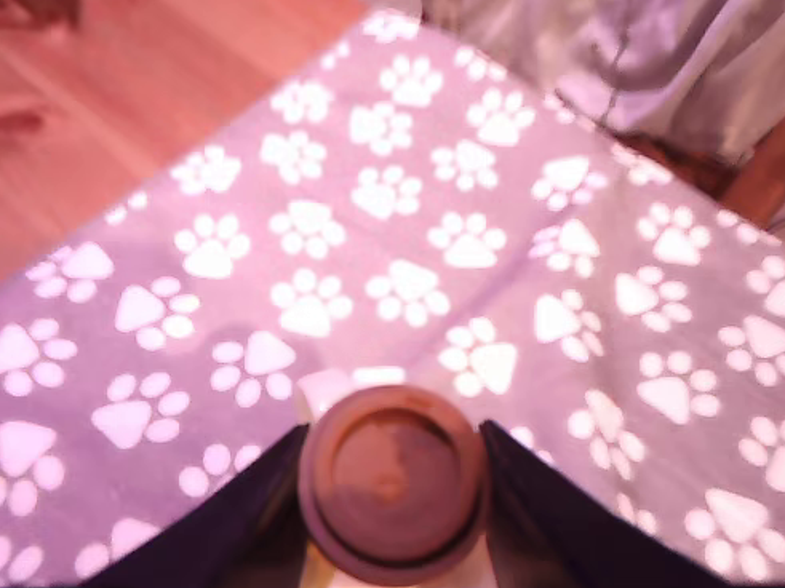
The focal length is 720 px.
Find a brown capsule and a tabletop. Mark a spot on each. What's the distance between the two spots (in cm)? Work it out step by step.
Brown capsule: at (394, 483), depth ~ 11.2 cm
Tabletop: at (374, 232), depth ~ 32.2 cm
Offset across the image ~ 5.5 cm
Depth offset = 32.2 - 11.2 = 21.0 cm
Distance = sqrt(offset across the image**2 + depth offset**2) = sqrt(5.5**2 + 21.0**2) = 21.7 cm
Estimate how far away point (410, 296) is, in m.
0.30
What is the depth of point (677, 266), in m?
0.32
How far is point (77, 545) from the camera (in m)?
0.24
